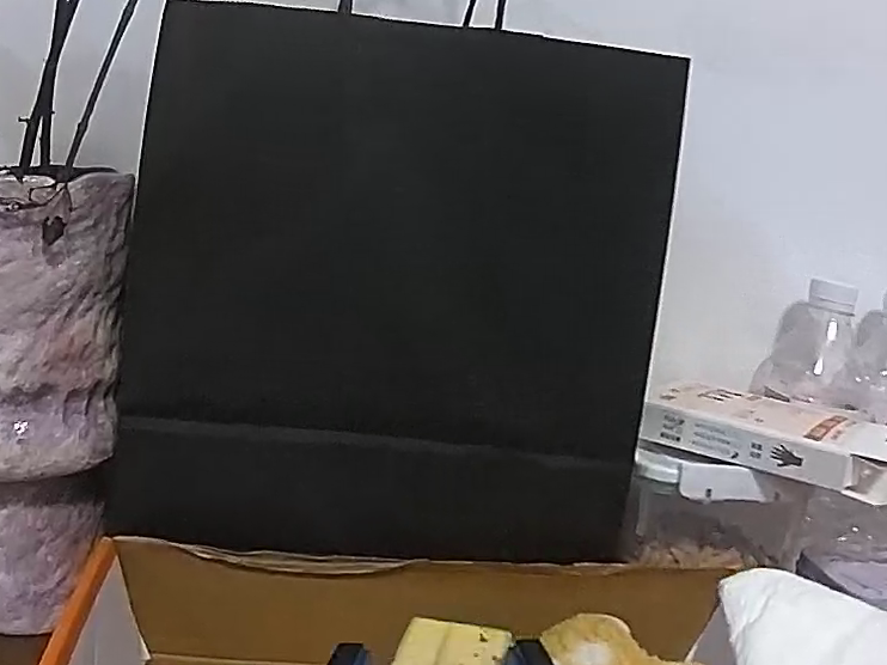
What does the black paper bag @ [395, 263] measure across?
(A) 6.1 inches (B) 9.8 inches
(B)

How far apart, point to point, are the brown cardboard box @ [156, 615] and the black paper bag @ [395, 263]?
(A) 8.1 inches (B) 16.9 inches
(A)

